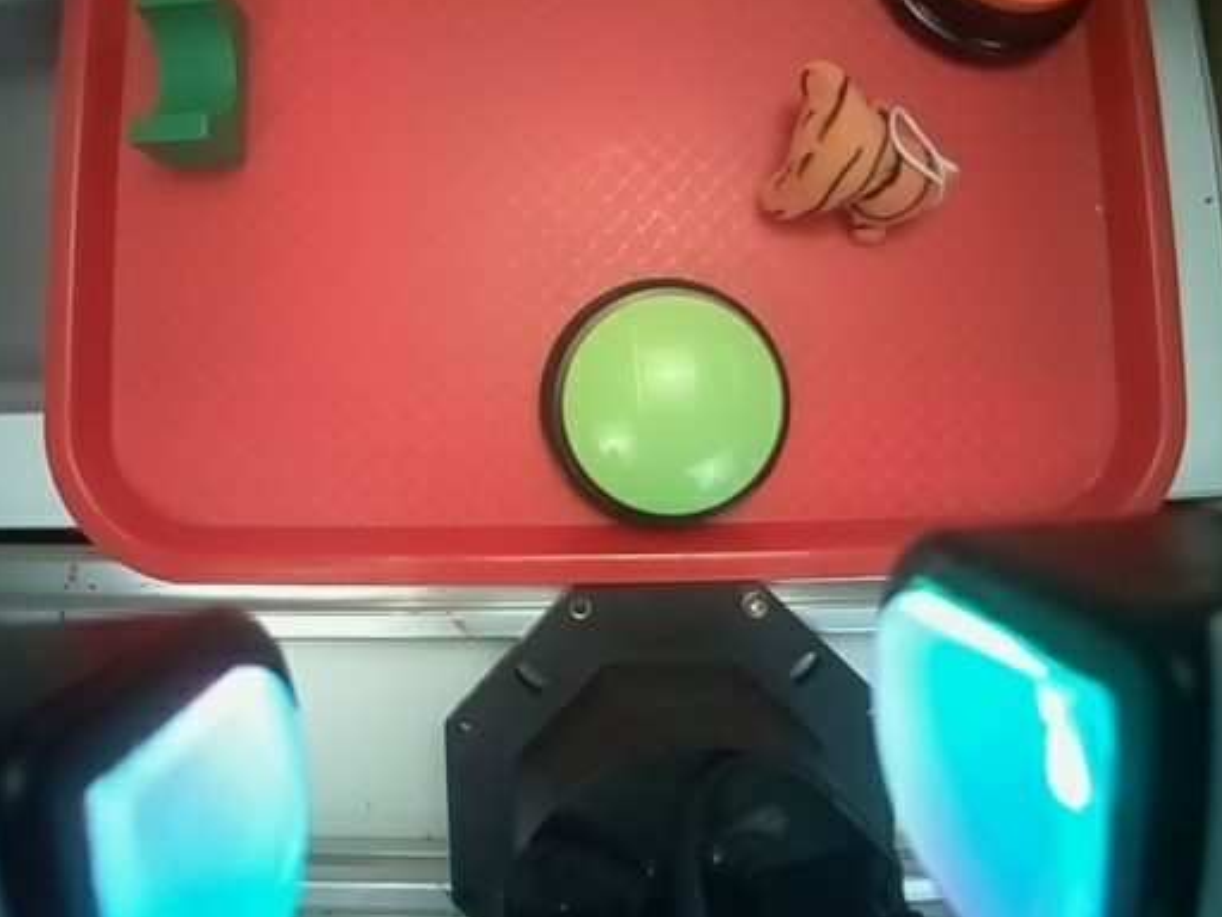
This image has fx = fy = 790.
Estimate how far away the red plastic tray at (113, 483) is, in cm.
29.2
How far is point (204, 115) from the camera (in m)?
0.273
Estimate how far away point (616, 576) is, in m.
0.271
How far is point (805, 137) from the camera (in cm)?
25.9
